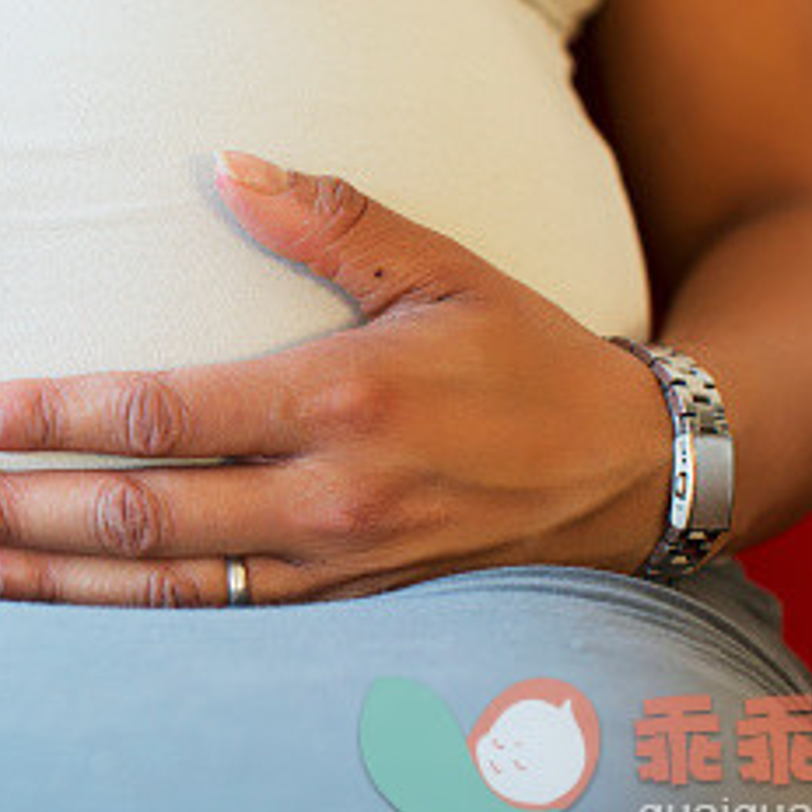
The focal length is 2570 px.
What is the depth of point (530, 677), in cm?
52.6
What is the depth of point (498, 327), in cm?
60.2
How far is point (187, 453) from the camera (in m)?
0.586
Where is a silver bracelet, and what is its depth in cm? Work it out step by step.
Position in the image: (691, 463)
Edge pixels: (684, 355), (694, 568)
Size in pixels = √((694 - 684)² + (568 - 355)²) = 213 px
Real size ≈ 5.2 cm
Depth = focal length × real size / size in pixels = 2570 × 5.2 / 213 = 62.7 cm
